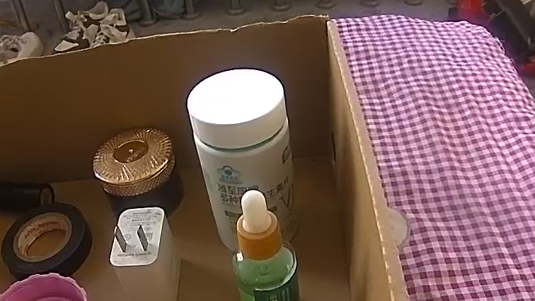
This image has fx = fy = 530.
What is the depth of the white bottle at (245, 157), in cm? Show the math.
Real span ≈ 4.8 cm
Endpoints: (201, 166), (291, 148)
Span in the image = √((291 − 201)² + (166 − 148)²) = 92 px
Distance = focal length × real span / span in the image = 530 × 4.8 / 92 = 27.7 cm
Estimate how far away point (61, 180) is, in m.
0.391
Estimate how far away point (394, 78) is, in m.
0.428
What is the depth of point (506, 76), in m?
0.410
